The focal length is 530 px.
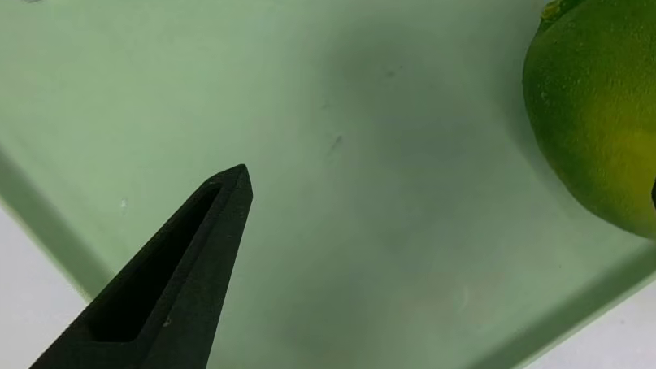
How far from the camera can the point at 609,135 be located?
0.129m

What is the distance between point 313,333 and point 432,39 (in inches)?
4.78

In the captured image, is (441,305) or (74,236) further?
(74,236)

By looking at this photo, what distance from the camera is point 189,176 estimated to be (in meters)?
0.211

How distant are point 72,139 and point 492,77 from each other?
0.160 m

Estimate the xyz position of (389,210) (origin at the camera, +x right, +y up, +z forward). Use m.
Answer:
(0.024, -0.010, 0.197)

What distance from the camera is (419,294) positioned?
0.200 m

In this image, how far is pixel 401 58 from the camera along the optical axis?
187mm

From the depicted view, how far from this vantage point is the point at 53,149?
0.724ft

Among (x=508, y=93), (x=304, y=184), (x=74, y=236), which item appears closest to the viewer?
(x=508, y=93)

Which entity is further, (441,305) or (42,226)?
(42,226)

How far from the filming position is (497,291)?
19.3cm

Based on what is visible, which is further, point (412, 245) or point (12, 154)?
point (12, 154)

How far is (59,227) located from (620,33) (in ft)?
0.694

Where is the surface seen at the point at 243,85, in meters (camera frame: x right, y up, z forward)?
(-0.030, 0.036, 0.201)

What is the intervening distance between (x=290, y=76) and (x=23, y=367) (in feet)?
0.560

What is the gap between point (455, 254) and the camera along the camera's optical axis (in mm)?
194

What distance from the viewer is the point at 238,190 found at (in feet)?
0.372

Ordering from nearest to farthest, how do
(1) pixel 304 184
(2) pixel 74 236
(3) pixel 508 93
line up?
(3) pixel 508 93 → (1) pixel 304 184 → (2) pixel 74 236

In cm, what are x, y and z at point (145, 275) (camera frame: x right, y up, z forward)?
(-2.9, -1.5, 9.0)

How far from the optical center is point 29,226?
0.719ft

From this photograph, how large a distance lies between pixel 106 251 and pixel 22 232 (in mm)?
36

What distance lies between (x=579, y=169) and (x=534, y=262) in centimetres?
6.0
